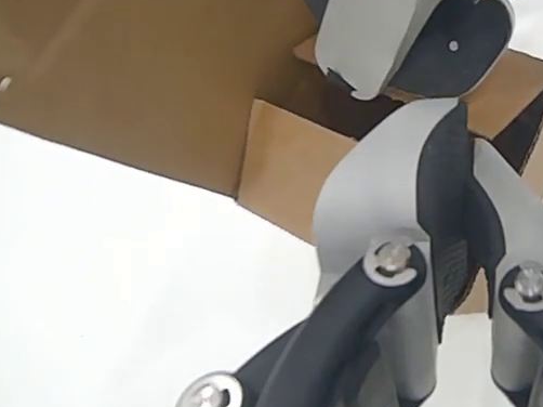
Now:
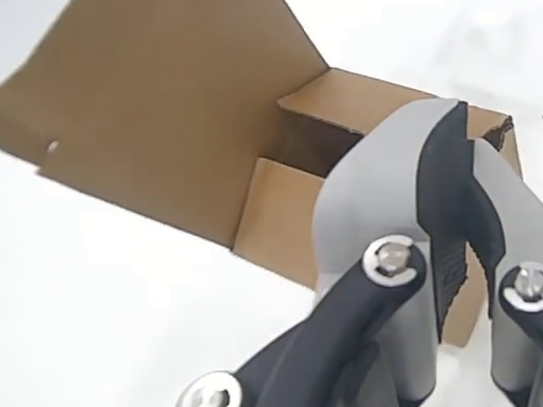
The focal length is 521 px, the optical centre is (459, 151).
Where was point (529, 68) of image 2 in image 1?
out of view
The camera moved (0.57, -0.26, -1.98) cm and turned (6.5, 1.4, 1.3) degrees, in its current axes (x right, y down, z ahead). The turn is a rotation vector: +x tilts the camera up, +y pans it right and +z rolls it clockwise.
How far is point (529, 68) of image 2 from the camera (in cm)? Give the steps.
In image 1: out of view, so can't triangulate
Depth ≈ 28.6 cm
